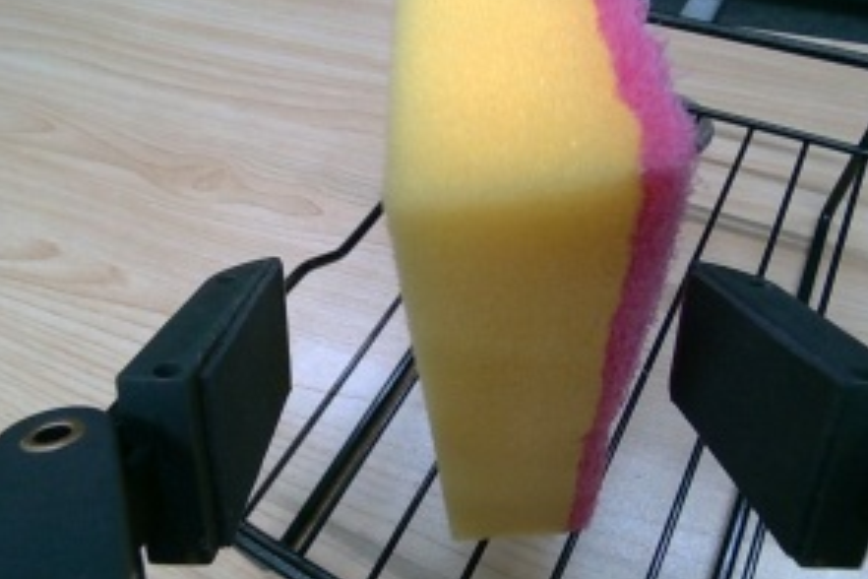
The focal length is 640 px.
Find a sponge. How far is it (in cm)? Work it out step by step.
Position in the image: (541, 152)
Edges: (391, 233), (674, 233)
Apparent size = 674 − 391 = 283 px
Physical size ≈ 2.9 cm
Distance from the camera = focal length × physical size ÷ apparent size = 640 × 2.9 ÷ 283 = 6.6 cm
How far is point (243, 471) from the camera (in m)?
0.079
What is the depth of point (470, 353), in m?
0.081
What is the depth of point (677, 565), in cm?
16.8
